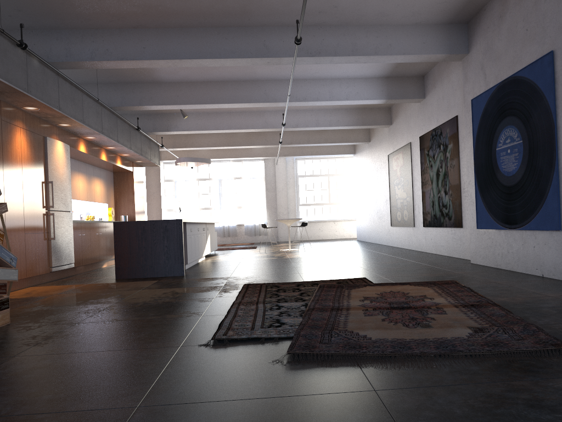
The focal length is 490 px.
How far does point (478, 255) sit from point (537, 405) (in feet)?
20.4

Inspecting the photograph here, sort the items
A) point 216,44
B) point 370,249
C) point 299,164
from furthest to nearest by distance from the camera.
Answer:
point 299,164
point 370,249
point 216,44

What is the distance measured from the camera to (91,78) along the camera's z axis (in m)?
10.0

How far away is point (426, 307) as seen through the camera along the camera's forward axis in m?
4.19

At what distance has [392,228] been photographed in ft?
46.8

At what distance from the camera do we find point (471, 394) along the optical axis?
2.20m

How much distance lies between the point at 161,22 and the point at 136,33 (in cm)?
49

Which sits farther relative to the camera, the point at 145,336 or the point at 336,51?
the point at 336,51

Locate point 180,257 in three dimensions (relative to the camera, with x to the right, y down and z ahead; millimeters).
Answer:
(-2052, 614, 8217)

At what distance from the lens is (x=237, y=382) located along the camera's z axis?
250 cm

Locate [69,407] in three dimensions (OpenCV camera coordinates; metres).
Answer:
(-1.07, 0.86, 2.25)

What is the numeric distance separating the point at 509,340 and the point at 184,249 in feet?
23.8

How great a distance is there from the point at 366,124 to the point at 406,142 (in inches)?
67.0

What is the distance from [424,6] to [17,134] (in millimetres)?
6381

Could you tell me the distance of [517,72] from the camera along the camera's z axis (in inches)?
255

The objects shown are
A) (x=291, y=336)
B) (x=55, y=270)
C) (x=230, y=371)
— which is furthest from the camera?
(x=55, y=270)

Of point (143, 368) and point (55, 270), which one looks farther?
point (55, 270)

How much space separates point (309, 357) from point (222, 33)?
6302 mm

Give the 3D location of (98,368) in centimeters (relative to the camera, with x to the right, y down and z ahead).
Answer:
(-120, 87, 288)

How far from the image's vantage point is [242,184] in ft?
72.4

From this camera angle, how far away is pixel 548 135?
586 centimetres

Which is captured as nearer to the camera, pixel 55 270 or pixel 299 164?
pixel 55 270

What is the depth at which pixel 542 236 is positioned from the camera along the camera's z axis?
6088 mm
